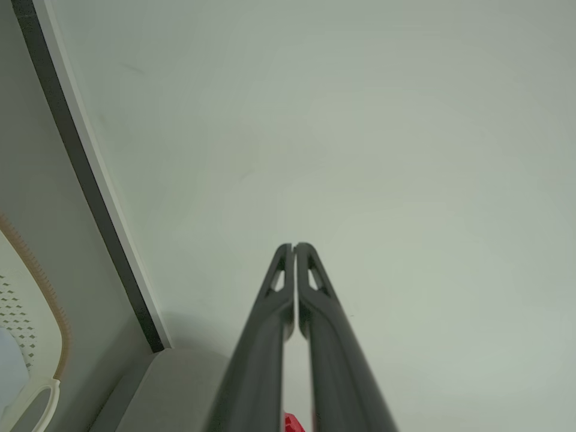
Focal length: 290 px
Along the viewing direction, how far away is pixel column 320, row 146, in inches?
Maybe 22.5 inches.
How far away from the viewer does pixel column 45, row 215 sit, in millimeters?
The depth is 544 millimeters.
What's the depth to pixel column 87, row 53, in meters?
Somewhere near 0.521 meters.
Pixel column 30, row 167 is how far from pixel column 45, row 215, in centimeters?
Close to 9.1 centimeters.
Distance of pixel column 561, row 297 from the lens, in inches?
Close to 27.4 inches.
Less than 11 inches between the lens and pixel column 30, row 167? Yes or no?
No
